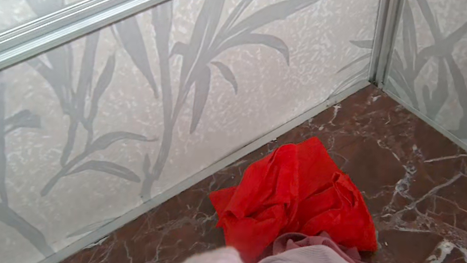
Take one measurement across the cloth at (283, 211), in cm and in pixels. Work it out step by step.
True size ≈ 22.7 cm
Edges: (224, 231), (357, 188)
Apparent size = sqrt((357 - 224)^2 + (231 - 188)^2) = 140 px
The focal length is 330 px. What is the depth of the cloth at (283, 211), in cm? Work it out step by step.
Distance = focal length * true size / apparent size = 330 * 22.7 / 140 = 53.5 cm
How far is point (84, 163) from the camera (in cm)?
58.2
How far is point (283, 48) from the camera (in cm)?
65.7
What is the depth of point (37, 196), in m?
0.57
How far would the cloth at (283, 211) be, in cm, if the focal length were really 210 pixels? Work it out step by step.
Distance = focal length * true size / apparent size = 210 * 22.7 / 140 = 34.0 cm
